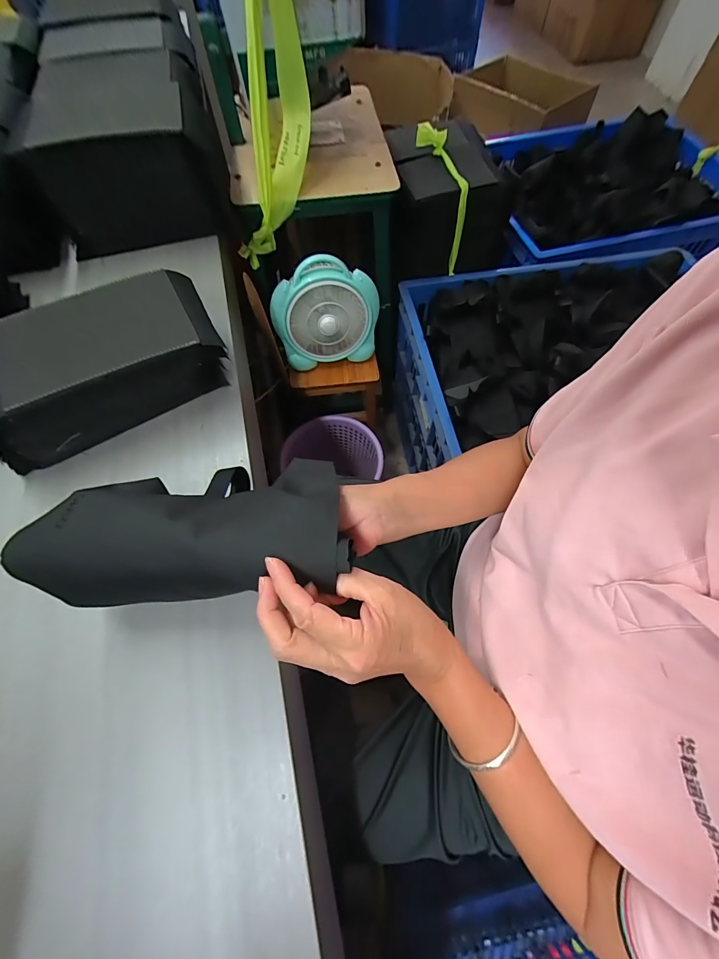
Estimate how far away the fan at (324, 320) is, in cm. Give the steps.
Edges: (314, 254), (314, 368)
True span ≈ 26.4 cm
Apparent span = 368 − 254 = 114 px
Focal length ≈ 380 px
Depth = focal length × true span ÷ apparent span = 380 × 26.4 ÷ 114 = 88.0 cm
